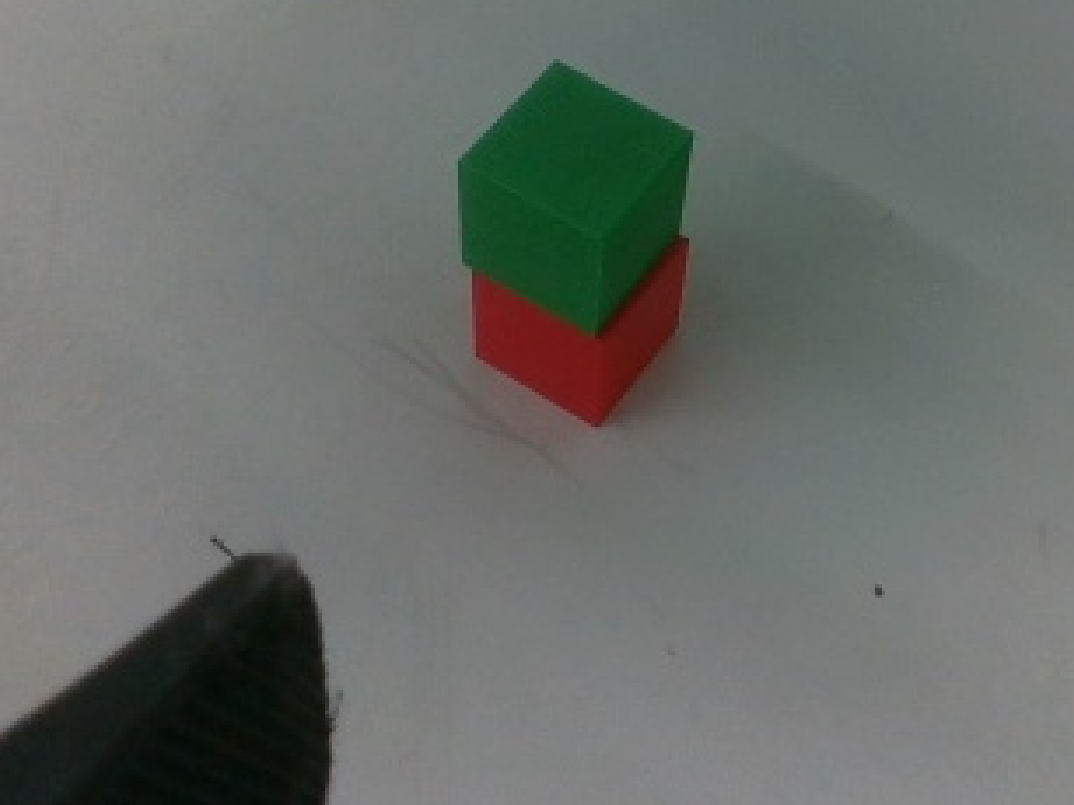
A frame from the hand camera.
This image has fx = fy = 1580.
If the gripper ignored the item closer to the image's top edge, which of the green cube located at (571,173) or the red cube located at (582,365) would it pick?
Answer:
the red cube
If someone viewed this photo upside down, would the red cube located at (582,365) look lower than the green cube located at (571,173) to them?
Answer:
no
